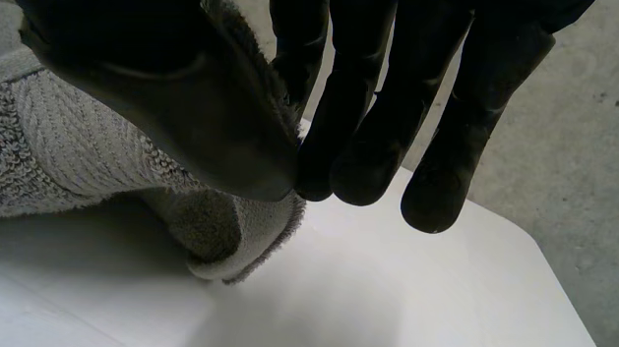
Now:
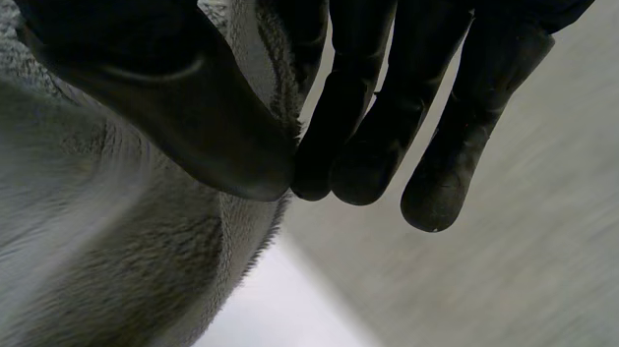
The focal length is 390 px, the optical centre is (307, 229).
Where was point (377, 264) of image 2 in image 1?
hidden
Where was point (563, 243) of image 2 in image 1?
out of view
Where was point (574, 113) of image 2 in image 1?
out of view
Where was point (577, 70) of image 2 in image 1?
out of view
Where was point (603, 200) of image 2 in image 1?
out of view
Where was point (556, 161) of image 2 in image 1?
out of view
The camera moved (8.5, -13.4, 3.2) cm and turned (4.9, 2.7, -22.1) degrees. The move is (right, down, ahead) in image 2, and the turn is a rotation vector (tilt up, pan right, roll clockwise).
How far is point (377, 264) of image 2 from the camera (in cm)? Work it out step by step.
Match in image 1: hidden, so can't triangulate
Depth ≈ 58.7 cm
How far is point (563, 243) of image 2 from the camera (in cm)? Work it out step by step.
Match in image 1: out of view, so can't triangulate
Depth ≈ 49.6 cm
